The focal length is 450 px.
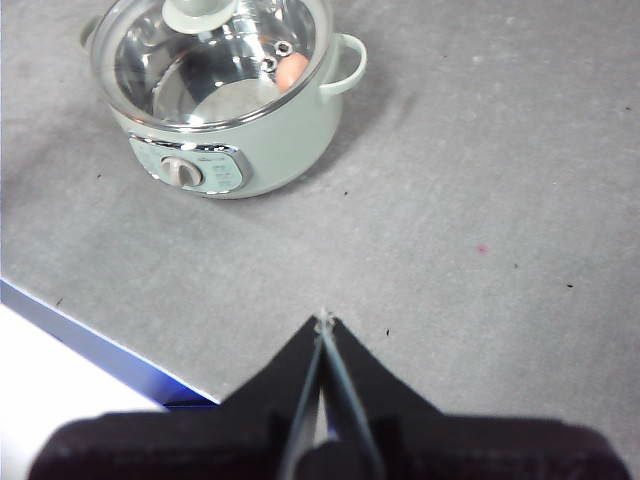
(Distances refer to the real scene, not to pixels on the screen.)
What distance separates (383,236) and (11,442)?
0.41 meters

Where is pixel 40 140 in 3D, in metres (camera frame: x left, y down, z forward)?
(0.364, -0.124, 0.573)

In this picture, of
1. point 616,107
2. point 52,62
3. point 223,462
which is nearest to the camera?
point 223,462

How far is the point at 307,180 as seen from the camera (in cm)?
52.1

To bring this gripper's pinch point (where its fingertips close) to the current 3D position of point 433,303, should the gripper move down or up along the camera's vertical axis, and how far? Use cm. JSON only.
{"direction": "down", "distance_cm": 3.9}

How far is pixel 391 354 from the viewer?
432mm

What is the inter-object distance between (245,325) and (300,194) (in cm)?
15.9

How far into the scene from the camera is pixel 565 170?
49.9cm

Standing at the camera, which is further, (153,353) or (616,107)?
(616,107)

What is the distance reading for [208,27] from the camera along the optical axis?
40.3 cm

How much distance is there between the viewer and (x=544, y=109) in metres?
0.54

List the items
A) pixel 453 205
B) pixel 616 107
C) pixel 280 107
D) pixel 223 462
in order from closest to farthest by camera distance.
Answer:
pixel 223 462, pixel 280 107, pixel 453 205, pixel 616 107

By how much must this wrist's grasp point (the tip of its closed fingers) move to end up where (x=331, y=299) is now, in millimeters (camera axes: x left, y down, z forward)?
(-4, 36, 326)

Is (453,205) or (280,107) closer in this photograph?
(280,107)

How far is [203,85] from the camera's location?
54.7 cm

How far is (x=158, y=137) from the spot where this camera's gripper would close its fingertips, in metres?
0.34

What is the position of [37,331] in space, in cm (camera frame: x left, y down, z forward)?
(29.9, 9.6, 46.6)

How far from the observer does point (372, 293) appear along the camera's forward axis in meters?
0.46

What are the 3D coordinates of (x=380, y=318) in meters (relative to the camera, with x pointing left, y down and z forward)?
(-0.052, 0.079, 0.447)

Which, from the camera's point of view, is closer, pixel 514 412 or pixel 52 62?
pixel 514 412

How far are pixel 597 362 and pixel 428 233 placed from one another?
0.20m

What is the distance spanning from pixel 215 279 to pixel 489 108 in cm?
37.6

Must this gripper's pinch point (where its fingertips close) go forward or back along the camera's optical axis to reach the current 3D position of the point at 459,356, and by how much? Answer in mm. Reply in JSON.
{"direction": "forward", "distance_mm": 292}

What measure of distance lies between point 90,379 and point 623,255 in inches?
21.29

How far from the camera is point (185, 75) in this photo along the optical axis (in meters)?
0.53

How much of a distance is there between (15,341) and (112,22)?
340 millimetres

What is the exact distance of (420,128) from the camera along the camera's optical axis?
0.54 m
